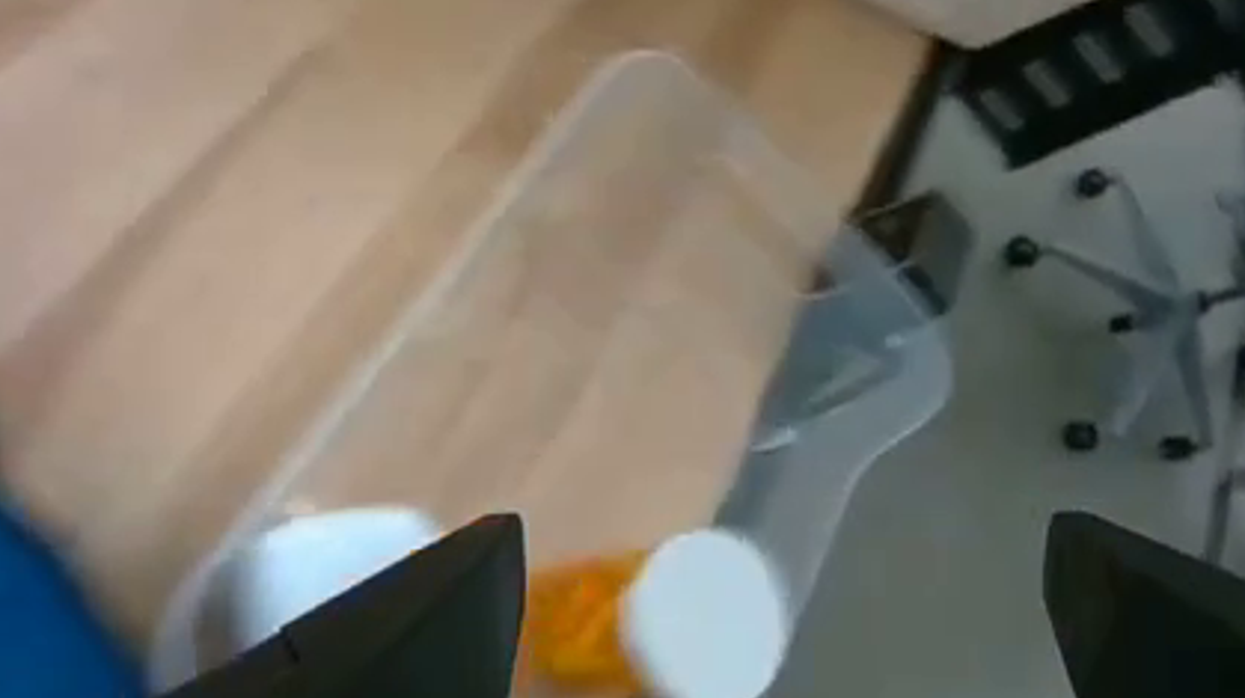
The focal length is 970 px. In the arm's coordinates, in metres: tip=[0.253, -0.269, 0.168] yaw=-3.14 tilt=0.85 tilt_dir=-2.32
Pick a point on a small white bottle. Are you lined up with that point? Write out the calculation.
Small white bottle: at (325, 565)
Where the gripper would land if lowered straight down: (322, 581)
Offset right in the image ~ -0.018 m
Offset up in the image ~ 0.002 m
Image right, in the arm's axes = (cos(yaw), sin(yaw)) = (cos(-3.14), sin(-3.14)) = (-1.000, -0.002)
Image up, in the arm's axes = (-sin(yaw), cos(yaw)) = (0.002, -1.000)
Move = offset right * image right + offset up * image up = -0.018 * (-1.000, -0.002) + 0.002 * (0.002, -1.000) = (0.018, -0.002) m
Target = tip + move = (0.253, -0.269) + (0.018, -0.002) = (0.271, -0.271) m
Length of the move = sqrt(0.018**2 + (-0.002)**2) = 0.018 m
Lined up (within 0.02 m)? 0.018 < 0.02, so yes
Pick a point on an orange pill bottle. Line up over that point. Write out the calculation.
Orange pill bottle: at (655, 625)
Where the gripper would land if lowered straight down: (322, 581)
Offset right in the image ~ 0.054 m
Offset up in the image ~ -0.010 m
Image right, in the arm's axes = (cos(yaw), sin(yaw)) = (cos(-3.14), sin(-3.14)) = (-1.000, -0.002)
Image up, in the arm's axes = (-sin(yaw), cos(yaw)) = (0.002, -1.000)
Move = offset right * image right + offset up * image up = 0.054 * (-1.000, -0.002) + (-0.010) * (0.002, -1.000) = (-0.054, 0.010) m
Target = tip + move = (0.253, -0.269) + (-0.054, 0.010) = (0.199, -0.259) m
Length of the move = sqrt((-0.054)**2 + 0.010**2) = 0.055 m
Lined up to begin with (within 0.02 m)? 0.055 >= 0.02, so no
